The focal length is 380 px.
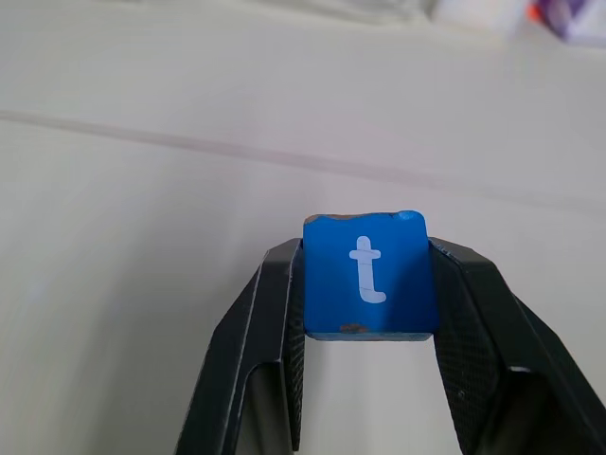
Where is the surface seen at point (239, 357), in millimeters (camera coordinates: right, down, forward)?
(-10, 21, 60)

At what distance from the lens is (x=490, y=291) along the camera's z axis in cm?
6.8

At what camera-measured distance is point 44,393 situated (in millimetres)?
120

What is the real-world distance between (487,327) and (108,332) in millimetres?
125

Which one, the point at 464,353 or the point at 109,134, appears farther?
the point at 109,134

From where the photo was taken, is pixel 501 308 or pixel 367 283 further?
pixel 367 283

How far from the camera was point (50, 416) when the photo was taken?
117 millimetres

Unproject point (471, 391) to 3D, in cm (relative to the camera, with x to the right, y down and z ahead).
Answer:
(3.1, 2.9, 6.6)

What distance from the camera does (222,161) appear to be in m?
0.191

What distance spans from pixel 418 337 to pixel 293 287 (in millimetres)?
35

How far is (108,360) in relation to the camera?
0.128 metres

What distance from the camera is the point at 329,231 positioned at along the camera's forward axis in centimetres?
9.7

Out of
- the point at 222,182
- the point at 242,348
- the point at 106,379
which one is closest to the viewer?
the point at 242,348

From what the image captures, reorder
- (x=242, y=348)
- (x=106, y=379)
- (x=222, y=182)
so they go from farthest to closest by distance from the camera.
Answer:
(x=222, y=182), (x=106, y=379), (x=242, y=348)

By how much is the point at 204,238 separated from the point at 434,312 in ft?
0.350

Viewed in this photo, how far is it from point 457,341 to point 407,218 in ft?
0.112

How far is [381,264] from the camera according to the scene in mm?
92

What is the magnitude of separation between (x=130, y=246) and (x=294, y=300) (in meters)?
0.108

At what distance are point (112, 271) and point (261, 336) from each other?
10.9 centimetres

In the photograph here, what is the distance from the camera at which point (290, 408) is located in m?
0.066

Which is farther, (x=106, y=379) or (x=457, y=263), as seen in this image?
(x=106, y=379)

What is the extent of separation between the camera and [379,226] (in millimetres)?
96

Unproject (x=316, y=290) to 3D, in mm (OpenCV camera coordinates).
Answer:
(5, 15, 91)
